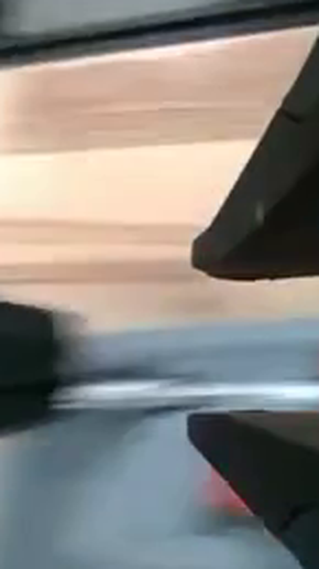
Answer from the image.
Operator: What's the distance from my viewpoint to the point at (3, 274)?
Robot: 280 millimeters
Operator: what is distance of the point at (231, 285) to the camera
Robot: 240 millimeters
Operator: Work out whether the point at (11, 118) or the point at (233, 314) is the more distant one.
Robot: the point at (11, 118)
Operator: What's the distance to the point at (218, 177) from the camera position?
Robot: 265 millimeters
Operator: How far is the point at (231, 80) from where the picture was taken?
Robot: 288 millimeters
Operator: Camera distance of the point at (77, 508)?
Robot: 196 millimeters
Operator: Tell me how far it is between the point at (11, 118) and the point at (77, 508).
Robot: 192 millimeters
